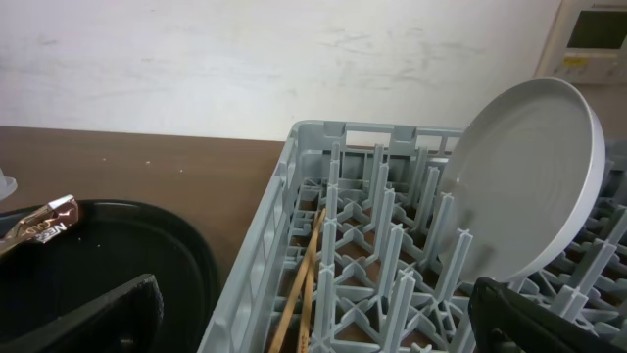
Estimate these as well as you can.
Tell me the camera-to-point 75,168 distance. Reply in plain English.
52.3 centimetres.
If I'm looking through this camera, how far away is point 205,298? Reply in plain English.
Point 205,298 sits about 30.2 centimetres away.
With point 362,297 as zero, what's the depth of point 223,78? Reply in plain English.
30.3 centimetres, approximately.
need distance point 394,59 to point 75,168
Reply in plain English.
The distance is about 57.0 centimetres.
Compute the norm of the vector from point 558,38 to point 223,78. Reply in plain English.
Looks like 57.8 centimetres.
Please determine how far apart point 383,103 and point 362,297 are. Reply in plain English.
Around 40.0 centimetres, point to point.
